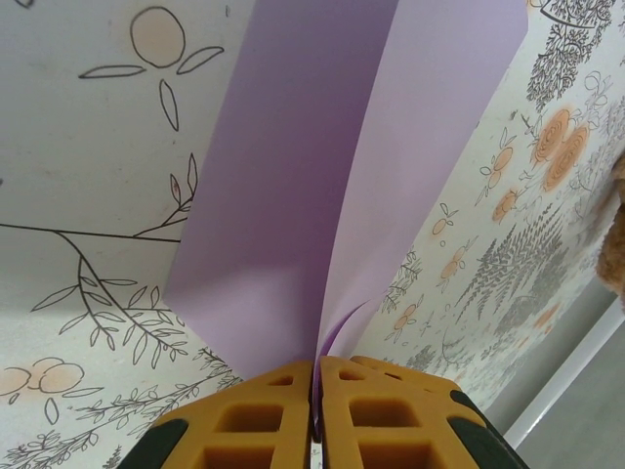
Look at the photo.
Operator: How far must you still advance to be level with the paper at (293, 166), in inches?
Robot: roughly 0.8 in
